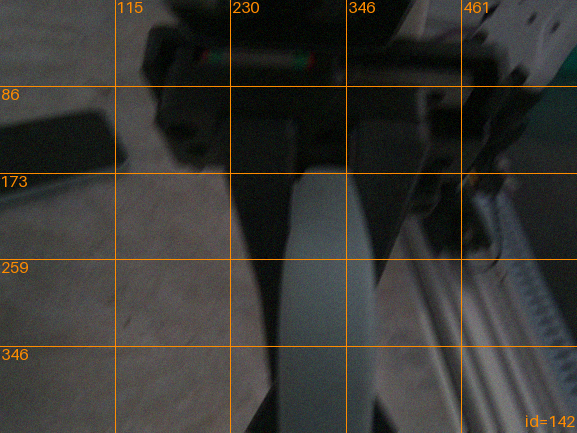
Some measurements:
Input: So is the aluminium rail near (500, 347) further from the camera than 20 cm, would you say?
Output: yes
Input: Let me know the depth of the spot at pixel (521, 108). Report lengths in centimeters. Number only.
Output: 37.9
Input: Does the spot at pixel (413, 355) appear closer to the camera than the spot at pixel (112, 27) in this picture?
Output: yes
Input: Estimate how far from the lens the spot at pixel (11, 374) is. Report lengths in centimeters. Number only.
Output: 29.4
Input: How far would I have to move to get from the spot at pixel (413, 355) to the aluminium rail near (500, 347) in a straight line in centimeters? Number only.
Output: 8.9
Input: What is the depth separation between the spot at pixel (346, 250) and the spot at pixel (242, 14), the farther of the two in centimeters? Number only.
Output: 3.1
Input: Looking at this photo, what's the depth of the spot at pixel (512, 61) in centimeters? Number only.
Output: 35.6
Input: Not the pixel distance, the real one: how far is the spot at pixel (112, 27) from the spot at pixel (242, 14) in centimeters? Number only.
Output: 48.0
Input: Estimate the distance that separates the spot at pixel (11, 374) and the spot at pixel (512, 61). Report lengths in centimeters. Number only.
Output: 42.4
